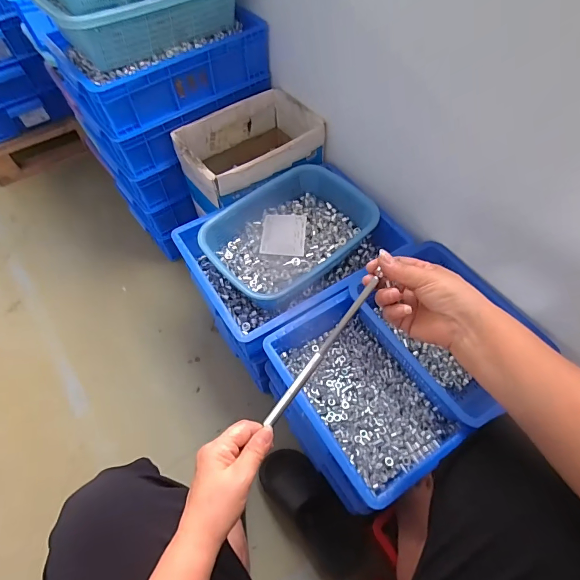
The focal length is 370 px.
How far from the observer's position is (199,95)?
2.734 feet

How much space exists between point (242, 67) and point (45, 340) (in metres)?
0.849

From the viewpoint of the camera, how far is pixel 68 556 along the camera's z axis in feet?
1.213

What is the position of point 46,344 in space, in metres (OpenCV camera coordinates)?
(-0.638, 0.143, 0.975)

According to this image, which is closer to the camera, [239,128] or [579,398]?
[579,398]

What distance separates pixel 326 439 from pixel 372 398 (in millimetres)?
144

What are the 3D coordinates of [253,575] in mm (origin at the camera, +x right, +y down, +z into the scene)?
(-70, 552, 719)

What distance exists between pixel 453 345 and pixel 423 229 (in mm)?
464

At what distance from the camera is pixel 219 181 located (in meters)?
0.756

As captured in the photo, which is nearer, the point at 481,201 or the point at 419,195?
the point at 481,201

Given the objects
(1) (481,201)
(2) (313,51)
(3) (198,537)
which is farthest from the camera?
(2) (313,51)

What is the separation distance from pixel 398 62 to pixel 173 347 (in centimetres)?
81.3

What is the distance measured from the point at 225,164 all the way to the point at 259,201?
225 mm

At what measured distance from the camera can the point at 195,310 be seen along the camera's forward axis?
103.4 centimetres

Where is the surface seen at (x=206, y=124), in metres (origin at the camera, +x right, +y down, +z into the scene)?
(-0.195, -0.388, 0.871)

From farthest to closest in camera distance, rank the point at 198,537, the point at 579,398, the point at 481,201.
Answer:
the point at 481,201 > the point at 198,537 > the point at 579,398

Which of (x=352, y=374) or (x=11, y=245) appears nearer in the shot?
(x=352, y=374)

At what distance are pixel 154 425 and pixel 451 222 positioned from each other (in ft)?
2.608

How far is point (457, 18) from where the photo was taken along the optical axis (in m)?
0.533

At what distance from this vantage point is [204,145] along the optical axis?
0.889m

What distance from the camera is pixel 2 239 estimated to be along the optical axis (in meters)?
1.176

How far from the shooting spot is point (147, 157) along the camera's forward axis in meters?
0.849

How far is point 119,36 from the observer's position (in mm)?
686
